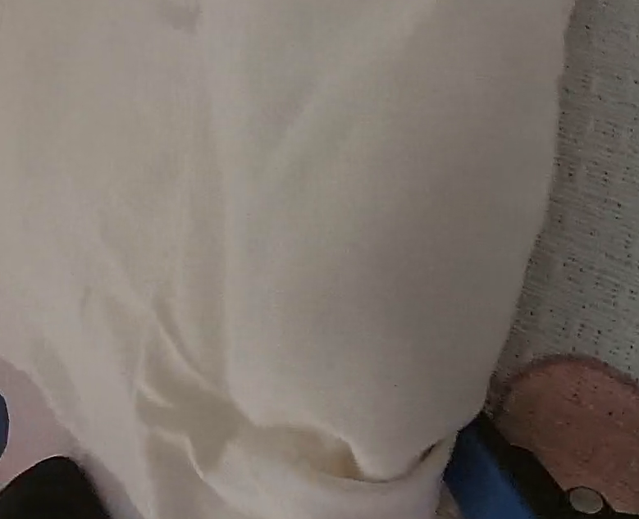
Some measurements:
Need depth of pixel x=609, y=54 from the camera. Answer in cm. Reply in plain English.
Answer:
The range from the camera to pixel x=609, y=54 is 7.7 centimeters.
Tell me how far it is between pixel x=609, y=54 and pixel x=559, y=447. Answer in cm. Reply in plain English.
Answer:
Measured in 3D, the distance from pixel x=609, y=54 to pixel x=559, y=447 is 7.3 centimeters.
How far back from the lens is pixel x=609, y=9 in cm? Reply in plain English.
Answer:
Seen from the camera, pixel x=609, y=9 lies at a depth of 7.5 centimeters.
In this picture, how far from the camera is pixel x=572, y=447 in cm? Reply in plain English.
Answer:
The range from the camera to pixel x=572, y=447 is 8.4 centimeters.
